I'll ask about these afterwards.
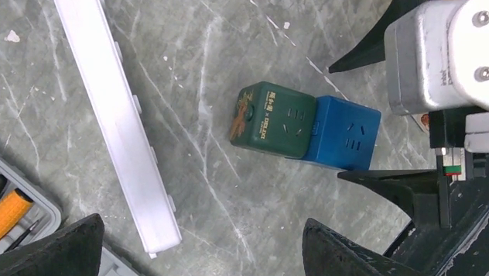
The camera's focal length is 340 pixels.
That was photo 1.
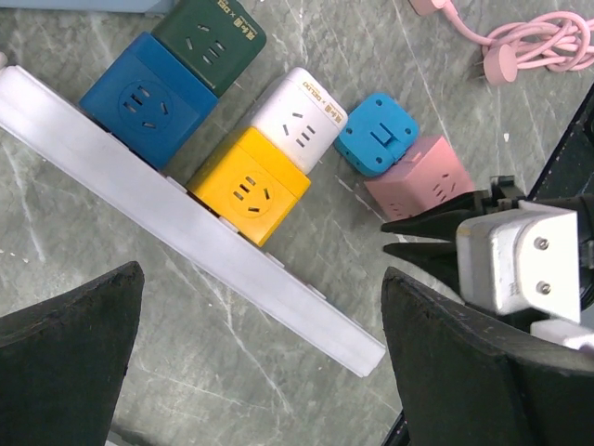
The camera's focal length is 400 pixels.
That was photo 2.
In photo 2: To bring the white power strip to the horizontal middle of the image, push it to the right.
